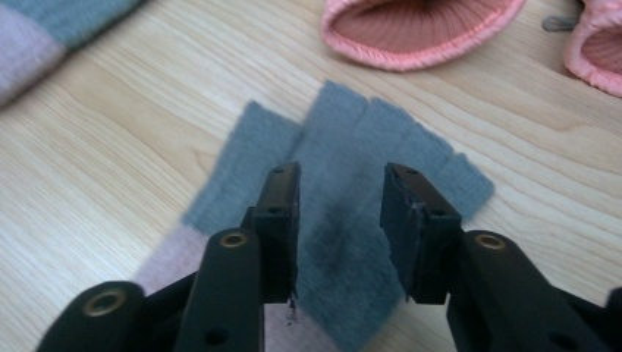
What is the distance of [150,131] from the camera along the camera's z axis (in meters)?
0.163

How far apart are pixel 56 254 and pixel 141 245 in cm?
3.7

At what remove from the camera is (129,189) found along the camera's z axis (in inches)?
5.93

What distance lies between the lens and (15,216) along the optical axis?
14.6 cm

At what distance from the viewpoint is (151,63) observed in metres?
0.179

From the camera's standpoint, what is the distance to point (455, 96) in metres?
0.171

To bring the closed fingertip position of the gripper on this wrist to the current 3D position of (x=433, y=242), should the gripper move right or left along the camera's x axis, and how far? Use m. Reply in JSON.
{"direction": "right", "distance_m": 0.018}

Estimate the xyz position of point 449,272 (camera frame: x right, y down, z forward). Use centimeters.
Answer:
(3.1, 2.2, 7.1)

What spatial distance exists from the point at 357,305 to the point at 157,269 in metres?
0.086

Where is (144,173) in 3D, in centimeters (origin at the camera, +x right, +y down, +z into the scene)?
(-8.0, -0.1, 15.4)

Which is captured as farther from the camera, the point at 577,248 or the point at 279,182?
the point at 577,248

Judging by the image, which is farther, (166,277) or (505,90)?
(505,90)

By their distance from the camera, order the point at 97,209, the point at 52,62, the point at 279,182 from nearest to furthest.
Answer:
the point at 279,182, the point at 97,209, the point at 52,62

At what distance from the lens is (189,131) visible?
16.3 cm

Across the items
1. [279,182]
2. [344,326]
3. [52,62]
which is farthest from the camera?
[52,62]

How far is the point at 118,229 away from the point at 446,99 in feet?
0.575

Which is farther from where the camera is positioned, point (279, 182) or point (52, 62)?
point (52, 62)

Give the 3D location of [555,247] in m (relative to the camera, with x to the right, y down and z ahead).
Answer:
(0.109, 0.032, 0.141)

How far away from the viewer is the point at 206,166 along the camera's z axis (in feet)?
0.511

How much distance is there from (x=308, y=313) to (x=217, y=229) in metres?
0.053

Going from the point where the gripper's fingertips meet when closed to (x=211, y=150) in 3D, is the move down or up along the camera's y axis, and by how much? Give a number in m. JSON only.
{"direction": "up", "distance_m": 0.019}

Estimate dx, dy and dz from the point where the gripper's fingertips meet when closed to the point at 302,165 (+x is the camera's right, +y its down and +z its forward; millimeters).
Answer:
(-12, -12, 37)

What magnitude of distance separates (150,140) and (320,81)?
9.4cm

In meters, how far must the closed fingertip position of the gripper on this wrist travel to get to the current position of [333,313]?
0.052

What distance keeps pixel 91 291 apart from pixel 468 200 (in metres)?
0.139

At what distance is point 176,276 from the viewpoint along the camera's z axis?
5.34 inches

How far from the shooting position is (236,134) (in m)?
0.153
